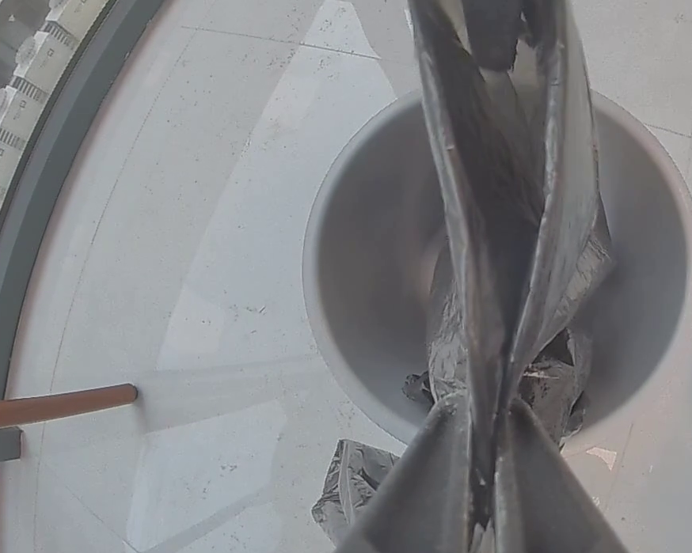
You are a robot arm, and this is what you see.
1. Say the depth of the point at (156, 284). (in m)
0.602 metres
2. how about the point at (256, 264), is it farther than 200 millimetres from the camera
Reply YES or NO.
YES
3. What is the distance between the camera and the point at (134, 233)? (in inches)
24.8 inches
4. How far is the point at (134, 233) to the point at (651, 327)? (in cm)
66.6 centimetres
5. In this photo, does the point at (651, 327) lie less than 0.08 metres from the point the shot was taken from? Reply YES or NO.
NO
